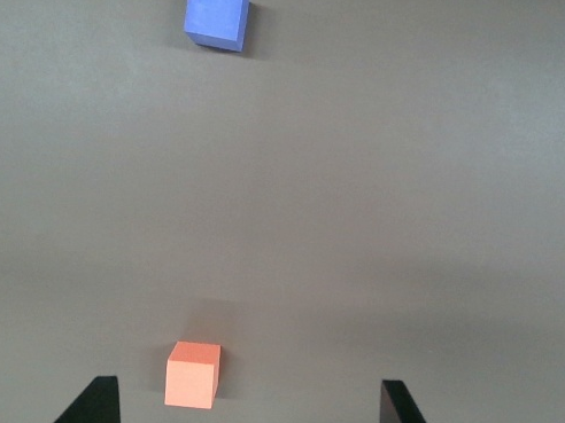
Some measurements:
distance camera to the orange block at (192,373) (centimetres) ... 56.9
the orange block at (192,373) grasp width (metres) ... 0.064
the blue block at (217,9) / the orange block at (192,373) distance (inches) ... 17.2
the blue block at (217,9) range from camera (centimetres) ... 48.6
